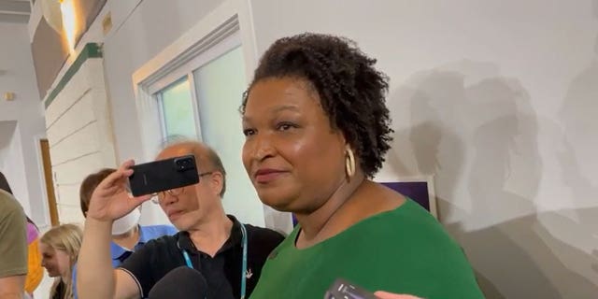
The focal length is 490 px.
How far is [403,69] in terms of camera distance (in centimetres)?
107

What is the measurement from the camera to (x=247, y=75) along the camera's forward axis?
1730 millimetres

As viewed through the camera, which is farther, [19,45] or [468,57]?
[19,45]

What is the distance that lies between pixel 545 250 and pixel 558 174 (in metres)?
0.14

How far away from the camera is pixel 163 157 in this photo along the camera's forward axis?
53.0 inches

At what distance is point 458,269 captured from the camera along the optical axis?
1.98ft

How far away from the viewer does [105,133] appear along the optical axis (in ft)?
11.0

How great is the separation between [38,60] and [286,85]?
20.2 feet

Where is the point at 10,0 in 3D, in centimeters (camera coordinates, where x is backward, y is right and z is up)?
(-570, -334, 173)

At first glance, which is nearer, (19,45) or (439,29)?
(439,29)

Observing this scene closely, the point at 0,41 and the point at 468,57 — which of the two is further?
the point at 0,41

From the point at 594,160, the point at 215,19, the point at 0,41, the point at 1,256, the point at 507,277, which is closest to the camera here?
the point at 594,160

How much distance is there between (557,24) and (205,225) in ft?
3.07

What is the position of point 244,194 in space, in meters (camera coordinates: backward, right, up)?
(-2.11, -0.23, -0.19)

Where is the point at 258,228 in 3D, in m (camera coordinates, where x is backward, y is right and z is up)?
(-1.40, -0.12, -0.23)

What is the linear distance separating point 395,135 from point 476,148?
21cm

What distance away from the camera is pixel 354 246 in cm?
66

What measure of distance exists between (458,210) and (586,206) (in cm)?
25

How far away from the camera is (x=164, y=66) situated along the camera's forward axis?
238cm

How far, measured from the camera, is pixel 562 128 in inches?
31.4

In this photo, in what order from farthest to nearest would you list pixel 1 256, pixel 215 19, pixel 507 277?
pixel 215 19 > pixel 1 256 > pixel 507 277

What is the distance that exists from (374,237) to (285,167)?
6.6 inches

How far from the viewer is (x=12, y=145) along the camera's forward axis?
20.5 feet
